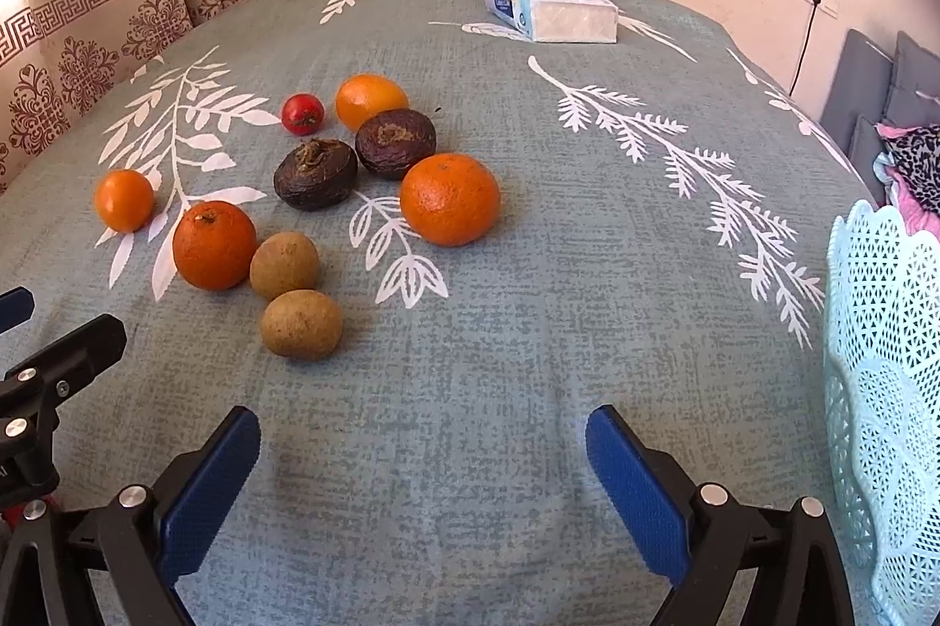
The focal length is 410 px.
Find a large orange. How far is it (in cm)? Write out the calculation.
Pixel: (450, 197)
Edge pixels: (415, 164), (484, 233)
Apparent size = sqrt((484 - 415)**2 + (233 - 164)**2) = 98 px
Physical size ~ 3.8 cm
Depth = focal length * physical size / apparent size = 410 * 3.8 / 98 = 15.9 cm
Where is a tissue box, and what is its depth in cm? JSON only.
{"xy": [541, 10], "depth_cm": 26.8}
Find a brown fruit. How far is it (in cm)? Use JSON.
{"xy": [285, 262], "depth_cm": 14.2}
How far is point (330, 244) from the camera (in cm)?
17.2
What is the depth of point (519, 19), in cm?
29.5
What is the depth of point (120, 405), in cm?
12.9
